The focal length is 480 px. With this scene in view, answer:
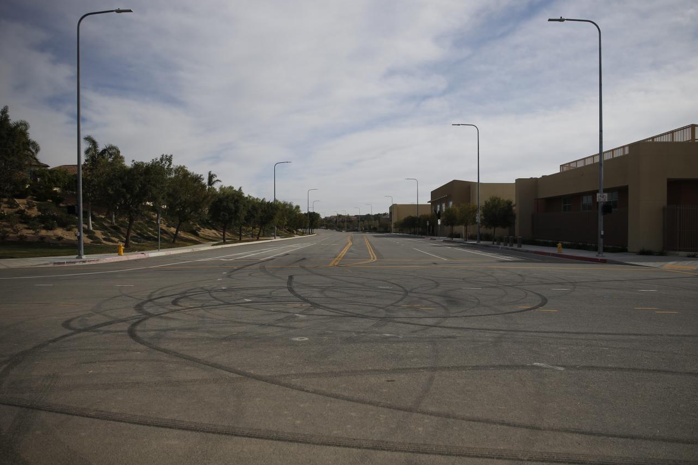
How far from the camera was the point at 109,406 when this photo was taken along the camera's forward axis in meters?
4.61

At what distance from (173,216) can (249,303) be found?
4505cm

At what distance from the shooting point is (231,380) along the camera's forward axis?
533 cm

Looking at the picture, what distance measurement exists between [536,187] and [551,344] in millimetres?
45351

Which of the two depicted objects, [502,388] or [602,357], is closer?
[502,388]

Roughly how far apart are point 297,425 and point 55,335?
17.5 ft

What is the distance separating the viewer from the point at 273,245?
4923 cm

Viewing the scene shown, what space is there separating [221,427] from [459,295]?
8.47m

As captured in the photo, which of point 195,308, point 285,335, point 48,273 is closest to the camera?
point 285,335

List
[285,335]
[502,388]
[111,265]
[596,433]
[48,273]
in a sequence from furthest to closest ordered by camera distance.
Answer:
[111,265]
[48,273]
[285,335]
[502,388]
[596,433]

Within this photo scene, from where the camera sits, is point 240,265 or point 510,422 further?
point 240,265

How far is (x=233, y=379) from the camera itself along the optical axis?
5358mm

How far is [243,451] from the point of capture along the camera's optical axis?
3681 millimetres

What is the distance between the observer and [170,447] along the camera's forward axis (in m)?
3.76

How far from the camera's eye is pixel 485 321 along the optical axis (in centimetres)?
849

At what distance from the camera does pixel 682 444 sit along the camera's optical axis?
144 inches

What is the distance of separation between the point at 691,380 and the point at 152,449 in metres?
5.43

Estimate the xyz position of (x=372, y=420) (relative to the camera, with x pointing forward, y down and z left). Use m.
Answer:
(4.21, 1.65, -0.21)

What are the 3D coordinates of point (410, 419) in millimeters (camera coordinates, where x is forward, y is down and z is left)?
(4209, 1645, -538)

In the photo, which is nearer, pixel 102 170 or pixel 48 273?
pixel 48 273

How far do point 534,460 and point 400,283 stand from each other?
1074cm

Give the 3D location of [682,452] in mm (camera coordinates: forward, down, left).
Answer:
(3536, 1660, -2515)

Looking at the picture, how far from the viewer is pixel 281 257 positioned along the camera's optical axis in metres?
27.7
